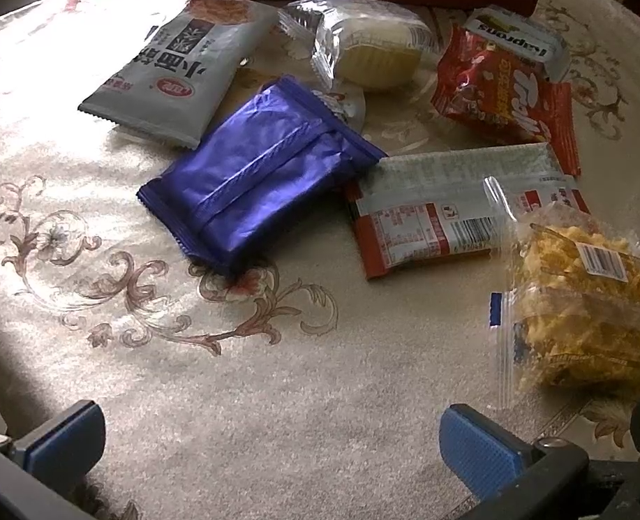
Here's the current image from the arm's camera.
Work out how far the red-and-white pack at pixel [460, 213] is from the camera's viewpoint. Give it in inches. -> That's 9.5 in.
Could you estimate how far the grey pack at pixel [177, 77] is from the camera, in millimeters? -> Roughly 264 mm from the viewpoint.
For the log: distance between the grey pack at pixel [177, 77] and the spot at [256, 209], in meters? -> About 0.097 m.
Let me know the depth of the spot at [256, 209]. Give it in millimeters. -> It's 232 mm away.
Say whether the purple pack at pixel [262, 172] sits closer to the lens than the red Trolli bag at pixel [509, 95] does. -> Yes
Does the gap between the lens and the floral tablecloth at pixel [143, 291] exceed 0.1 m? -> Yes
